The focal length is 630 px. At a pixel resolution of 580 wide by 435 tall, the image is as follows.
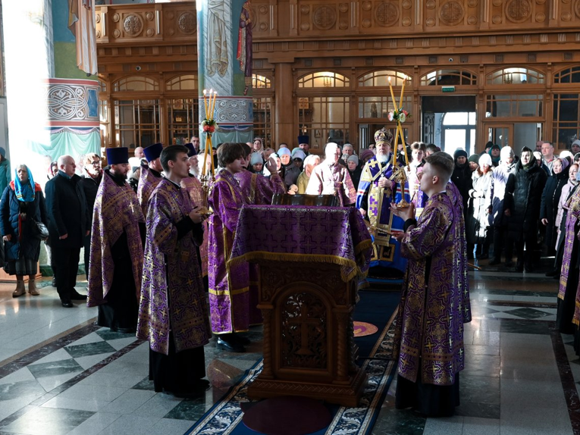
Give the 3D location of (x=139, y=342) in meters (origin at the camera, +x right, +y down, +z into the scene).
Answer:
(-1.25, 1.03, 5.32)

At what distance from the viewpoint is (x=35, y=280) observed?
7452 mm

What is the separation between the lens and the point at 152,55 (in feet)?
50.7

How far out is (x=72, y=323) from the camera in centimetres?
593

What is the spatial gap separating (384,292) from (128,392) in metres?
3.45

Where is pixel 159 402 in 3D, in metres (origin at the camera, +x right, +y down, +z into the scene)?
(-0.82, 1.16, 4.02)

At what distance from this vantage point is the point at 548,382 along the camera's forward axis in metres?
4.21

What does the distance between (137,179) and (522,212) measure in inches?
184

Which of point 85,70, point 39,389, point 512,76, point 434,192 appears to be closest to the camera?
point 434,192

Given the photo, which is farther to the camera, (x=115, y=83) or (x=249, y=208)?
(x=115, y=83)

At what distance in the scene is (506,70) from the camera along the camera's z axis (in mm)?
13662

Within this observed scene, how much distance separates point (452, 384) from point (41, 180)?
6088mm

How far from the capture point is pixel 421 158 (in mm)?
7605

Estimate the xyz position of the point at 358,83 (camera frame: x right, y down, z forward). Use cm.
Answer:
(158, -307, 1451)

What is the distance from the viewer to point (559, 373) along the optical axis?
173 inches

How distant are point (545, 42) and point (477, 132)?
2309 millimetres

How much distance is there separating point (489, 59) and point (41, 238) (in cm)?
1034

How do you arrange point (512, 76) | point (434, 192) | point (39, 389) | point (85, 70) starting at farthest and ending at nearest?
point (512, 76) > point (85, 70) > point (39, 389) > point (434, 192)

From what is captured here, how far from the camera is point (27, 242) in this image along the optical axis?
688 centimetres

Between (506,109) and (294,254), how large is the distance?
37.4 ft

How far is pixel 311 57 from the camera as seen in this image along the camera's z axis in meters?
14.4

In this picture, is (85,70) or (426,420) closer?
(426,420)

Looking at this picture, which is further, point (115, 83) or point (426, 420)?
point (115, 83)
